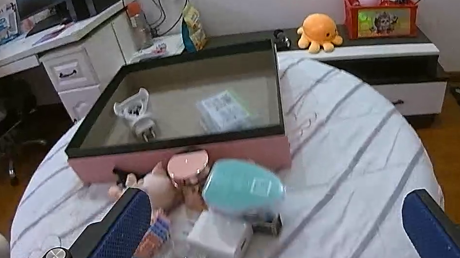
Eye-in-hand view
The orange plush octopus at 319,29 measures 0.16 metres across.
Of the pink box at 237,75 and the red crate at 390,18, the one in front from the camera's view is the pink box.
